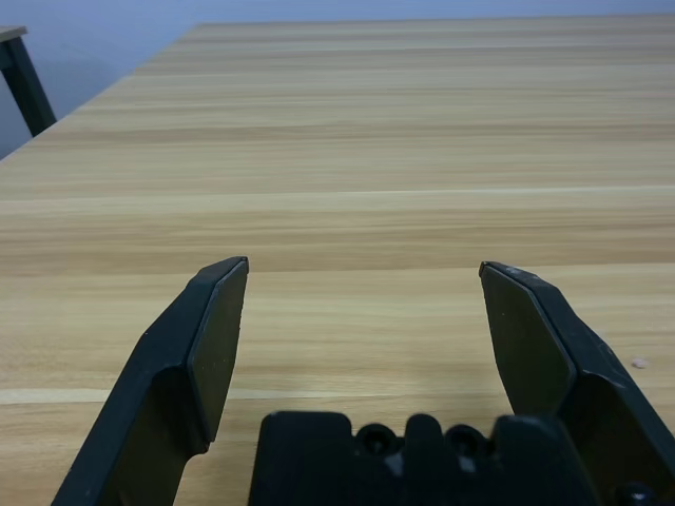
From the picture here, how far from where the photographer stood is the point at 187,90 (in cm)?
52.2

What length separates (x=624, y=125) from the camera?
0.393 metres

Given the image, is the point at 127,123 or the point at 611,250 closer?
the point at 611,250

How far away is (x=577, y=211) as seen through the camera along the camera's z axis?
272 millimetres

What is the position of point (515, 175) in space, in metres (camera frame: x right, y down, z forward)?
(0.135, -0.061, 0.316)

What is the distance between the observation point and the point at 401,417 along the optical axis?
15.7cm

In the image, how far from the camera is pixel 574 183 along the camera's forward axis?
11.89 inches

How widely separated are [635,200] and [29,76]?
1.200m

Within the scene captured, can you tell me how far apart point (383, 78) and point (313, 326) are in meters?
0.445

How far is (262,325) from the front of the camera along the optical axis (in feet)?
0.649

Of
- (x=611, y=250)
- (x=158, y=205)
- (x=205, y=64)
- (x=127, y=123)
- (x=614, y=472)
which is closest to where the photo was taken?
(x=614, y=472)

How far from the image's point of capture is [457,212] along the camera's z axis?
0.275 metres

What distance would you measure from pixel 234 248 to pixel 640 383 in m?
0.208

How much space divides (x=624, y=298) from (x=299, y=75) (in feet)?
1.612

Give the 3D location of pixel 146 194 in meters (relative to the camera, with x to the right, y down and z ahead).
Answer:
(-0.140, -0.045, 0.304)

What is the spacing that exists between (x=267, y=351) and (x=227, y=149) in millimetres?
240

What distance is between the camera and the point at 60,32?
3.067 ft

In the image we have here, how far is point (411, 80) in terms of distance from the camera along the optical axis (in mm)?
539

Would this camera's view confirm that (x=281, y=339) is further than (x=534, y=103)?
No

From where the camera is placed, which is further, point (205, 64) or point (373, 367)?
point (205, 64)

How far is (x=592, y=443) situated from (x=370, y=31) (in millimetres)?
851

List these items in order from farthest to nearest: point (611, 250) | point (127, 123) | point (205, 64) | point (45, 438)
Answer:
point (205, 64), point (127, 123), point (611, 250), point (45, 438)

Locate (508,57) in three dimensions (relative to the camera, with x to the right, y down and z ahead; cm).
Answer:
(25.4, -29.4, 61.2)
